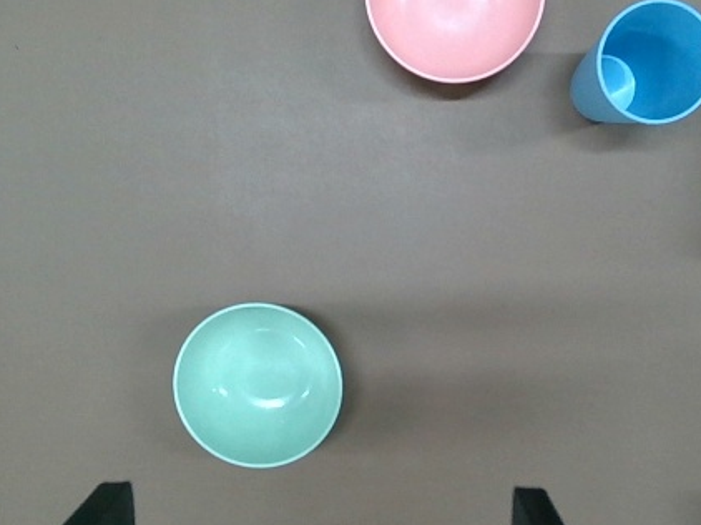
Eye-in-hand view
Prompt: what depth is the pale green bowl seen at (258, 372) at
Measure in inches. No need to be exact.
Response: 22 in.

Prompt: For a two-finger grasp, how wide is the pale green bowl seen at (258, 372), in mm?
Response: 134 mm.

